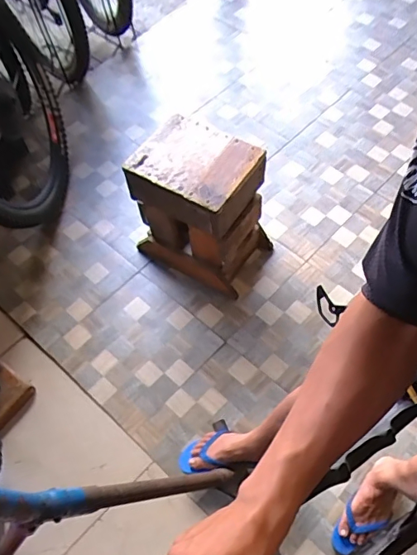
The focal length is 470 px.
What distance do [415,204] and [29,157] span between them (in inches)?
68.76

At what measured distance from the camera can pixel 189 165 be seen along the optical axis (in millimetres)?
1304

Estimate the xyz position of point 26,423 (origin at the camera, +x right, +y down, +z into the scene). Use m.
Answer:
(-0.527, 0.425, 1.353)

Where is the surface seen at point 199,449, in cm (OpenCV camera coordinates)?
(-2.3, 45.6, 120.2)

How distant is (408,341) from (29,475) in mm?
1197

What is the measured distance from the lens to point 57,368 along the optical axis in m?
1.457

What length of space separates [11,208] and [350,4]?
1.968 meters

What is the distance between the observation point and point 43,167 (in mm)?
1907

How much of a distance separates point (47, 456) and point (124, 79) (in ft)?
5.513

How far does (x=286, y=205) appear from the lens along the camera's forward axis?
1.726 metres

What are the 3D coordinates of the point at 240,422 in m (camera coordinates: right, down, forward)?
(0.091, 0.414, 1.300)

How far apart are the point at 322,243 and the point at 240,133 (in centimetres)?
64.4

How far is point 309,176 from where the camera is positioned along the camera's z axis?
1818 millimetres

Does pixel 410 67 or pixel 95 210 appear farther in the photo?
pixel 410 67

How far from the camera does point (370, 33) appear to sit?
2254 mm

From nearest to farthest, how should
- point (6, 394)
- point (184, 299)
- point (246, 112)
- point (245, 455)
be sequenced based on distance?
point (245, 455), point (6, 394), point (184, 299), point (246, 112)

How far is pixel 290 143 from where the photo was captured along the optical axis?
6.284 feet

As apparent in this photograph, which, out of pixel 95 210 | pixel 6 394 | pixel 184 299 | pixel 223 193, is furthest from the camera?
pixel 95 210

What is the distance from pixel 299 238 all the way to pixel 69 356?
2.833 feet

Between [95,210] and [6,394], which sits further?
[95,210]

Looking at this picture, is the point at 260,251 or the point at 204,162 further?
the point at 260,251

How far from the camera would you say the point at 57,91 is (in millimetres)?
2259

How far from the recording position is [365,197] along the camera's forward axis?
1.730m
